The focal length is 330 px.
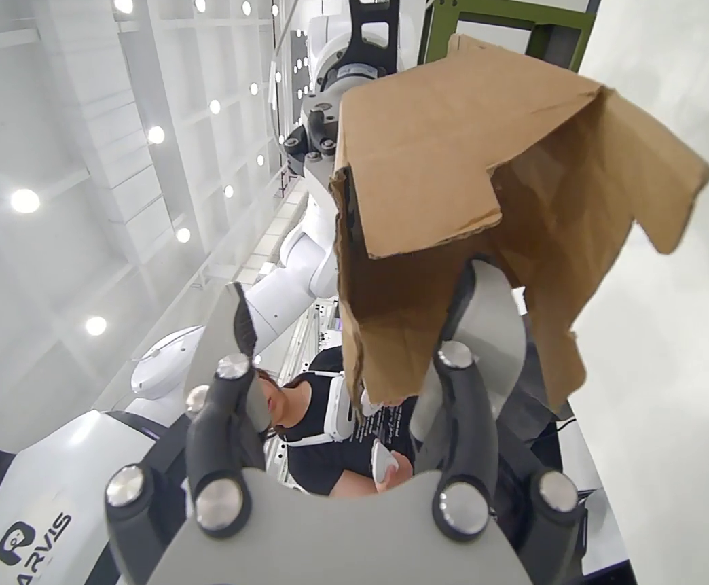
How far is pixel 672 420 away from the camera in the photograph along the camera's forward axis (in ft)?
0.774

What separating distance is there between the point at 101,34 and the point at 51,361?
377.6cm

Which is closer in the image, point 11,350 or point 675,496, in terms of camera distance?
point 675,496

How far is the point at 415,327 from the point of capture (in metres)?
0.143

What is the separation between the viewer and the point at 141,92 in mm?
3983

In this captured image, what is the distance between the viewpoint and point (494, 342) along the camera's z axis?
0.088 m

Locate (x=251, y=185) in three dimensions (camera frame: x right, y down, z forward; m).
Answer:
(-2.020, -2.088, 6.185)

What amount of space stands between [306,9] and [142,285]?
5.331m

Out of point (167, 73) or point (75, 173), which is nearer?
point (75, 173)

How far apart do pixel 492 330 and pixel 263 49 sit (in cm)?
730.4

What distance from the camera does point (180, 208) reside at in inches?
190.14

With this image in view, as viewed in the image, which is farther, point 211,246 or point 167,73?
point 211,246

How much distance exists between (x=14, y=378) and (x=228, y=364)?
191.68 inches

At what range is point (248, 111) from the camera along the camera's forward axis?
5.656 m

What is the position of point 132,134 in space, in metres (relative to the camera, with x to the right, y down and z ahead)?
(-2.863, -2.018, 3.951)

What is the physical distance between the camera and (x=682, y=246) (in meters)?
0.234

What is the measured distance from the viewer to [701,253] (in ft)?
0.717
